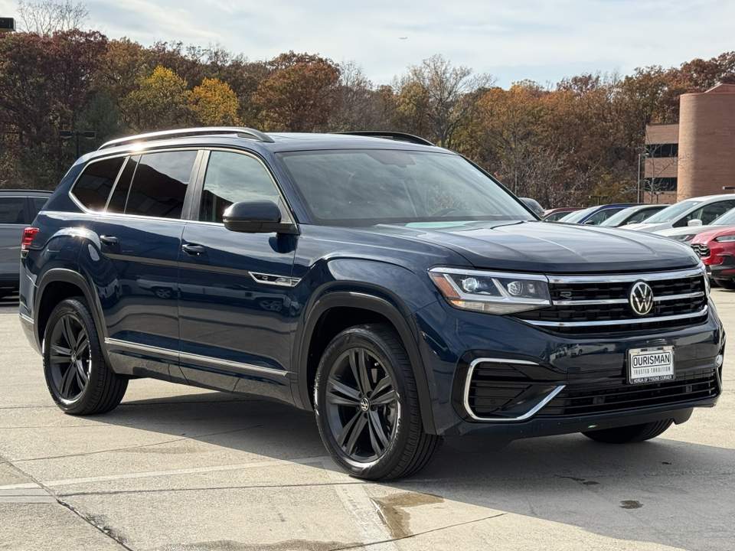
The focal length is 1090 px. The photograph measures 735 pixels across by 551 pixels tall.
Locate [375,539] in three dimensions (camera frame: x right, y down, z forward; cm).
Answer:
(3, 111, 460)

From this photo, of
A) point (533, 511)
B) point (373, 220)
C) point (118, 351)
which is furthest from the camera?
point (118, 351)

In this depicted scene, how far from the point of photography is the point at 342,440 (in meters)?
5.72

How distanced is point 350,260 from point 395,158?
147 centimetres

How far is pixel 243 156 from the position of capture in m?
6.68

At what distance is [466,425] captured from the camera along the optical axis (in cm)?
512

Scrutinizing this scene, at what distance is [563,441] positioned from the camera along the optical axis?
672 cm

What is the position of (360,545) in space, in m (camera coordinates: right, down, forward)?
(-0.03, 1.12, 4.51)

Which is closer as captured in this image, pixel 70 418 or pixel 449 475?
pixel 449 475

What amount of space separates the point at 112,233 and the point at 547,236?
10.2 ft

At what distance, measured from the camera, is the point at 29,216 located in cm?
1905

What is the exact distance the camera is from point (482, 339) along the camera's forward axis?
504 cm

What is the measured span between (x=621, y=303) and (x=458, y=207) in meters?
1.60

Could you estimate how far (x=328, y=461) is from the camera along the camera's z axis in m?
6.15

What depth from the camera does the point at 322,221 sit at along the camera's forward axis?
6.01m

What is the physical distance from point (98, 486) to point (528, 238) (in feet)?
8.36

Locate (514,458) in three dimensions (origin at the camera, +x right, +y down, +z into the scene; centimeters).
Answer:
(83, 104, 620)

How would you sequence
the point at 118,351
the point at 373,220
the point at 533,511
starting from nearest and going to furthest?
the point at 533,511
the point at 373,220
the point at 118,351

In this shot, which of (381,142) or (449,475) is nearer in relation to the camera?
(449,475)

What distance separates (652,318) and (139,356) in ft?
11.0

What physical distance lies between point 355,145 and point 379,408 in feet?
6.51

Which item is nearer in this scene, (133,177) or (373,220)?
(373,220)

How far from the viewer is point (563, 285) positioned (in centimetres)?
509
